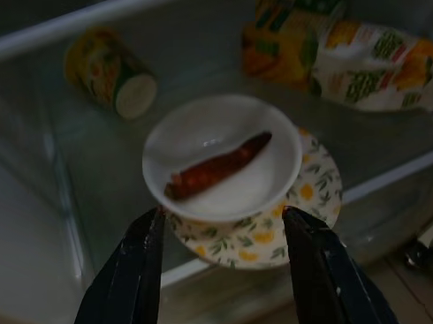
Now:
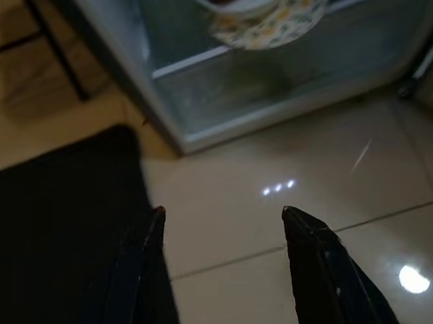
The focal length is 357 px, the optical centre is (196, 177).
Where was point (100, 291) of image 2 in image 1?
on the gripper
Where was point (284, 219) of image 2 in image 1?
on the gripper
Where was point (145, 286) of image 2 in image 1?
on the gripper
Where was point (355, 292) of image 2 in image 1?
on the gripper
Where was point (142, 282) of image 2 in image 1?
on the gripper
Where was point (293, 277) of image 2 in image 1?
on the gripper
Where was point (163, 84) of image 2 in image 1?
out of view
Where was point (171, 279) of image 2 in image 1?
out of view
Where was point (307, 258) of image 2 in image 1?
on the gripper
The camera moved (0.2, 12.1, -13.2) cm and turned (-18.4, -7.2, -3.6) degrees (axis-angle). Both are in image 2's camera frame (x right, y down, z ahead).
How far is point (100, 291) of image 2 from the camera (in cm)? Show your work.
Match in image 1: it moves with the camera, so can't triangulate
Estimated depth ≈ 7.4 cm
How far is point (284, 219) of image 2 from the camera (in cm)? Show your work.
Match in image 1: it moves with the camera, so can't triangulate
Estimated depth ≈ 10.8 cm
